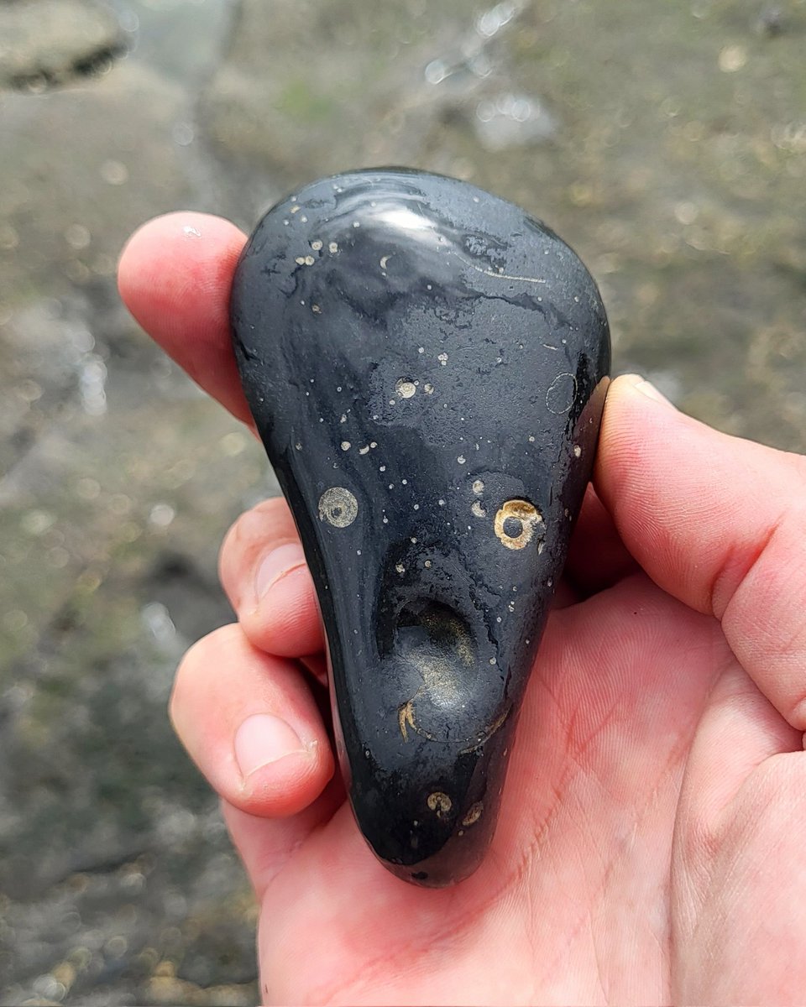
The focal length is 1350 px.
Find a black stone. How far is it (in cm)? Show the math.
Position in the image: (423, 472)
Edges: (408, 174), (443, 884)
Size in pixels = √((443 − 408)² + (884 − 174)²) = 711 px
Physical size ≈ 10.8 cm
Distance from the camera = focal length × physical size ÷ size in pixels = 1350 × 10.8 ÷ 711 = 20.5 cm
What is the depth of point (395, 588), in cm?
20.3
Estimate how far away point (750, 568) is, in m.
0.205
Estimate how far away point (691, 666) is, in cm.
21.8
